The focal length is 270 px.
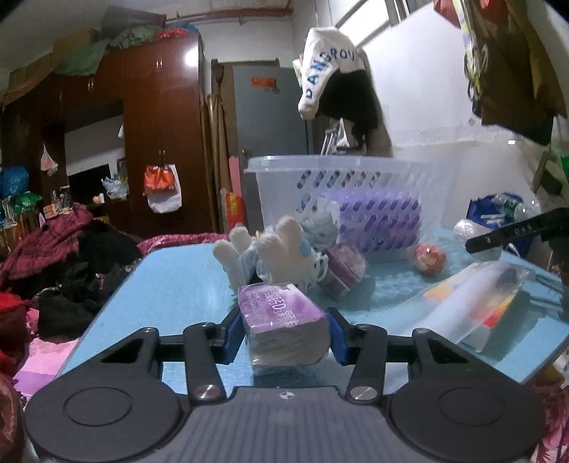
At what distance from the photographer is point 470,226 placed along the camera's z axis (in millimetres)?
293

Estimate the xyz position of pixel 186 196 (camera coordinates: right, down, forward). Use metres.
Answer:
(-0.917, -0.526, 2.313)

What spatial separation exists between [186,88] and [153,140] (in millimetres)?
575

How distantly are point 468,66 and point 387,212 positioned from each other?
55.2 cm

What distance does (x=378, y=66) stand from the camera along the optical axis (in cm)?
116.6

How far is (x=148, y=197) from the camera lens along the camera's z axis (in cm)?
219.9

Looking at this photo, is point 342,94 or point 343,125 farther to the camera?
point 343,125

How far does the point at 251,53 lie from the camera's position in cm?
242.5

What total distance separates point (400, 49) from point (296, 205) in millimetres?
1302

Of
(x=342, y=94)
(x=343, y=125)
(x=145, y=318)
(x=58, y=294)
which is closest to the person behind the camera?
(x=145, y=318)

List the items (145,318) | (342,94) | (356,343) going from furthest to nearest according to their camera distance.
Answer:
(342,94) → (145,318) → (356,343)

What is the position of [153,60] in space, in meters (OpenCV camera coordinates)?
(-1.263, -1.845, 1.814)

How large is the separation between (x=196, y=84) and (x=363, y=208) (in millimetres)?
2463

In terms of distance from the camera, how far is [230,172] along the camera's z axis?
8.778 ft

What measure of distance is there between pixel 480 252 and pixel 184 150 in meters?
2.439

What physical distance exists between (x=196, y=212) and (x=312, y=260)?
2.367m

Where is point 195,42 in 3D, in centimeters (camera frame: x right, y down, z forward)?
(-86.5, -202.4, 184.7)

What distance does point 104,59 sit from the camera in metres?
1.655

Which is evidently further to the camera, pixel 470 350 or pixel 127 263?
pixel 127 263

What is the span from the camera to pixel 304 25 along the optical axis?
1.999m

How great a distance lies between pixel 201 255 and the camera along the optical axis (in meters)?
0.384

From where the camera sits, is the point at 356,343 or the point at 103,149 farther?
the point at 103,149

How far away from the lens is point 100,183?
2.258 meters
